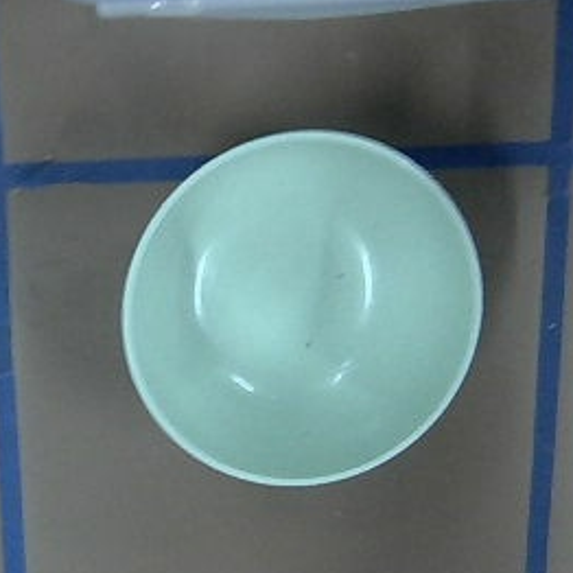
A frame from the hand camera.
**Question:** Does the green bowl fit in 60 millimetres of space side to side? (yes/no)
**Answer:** No

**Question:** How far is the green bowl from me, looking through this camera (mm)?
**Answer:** 433

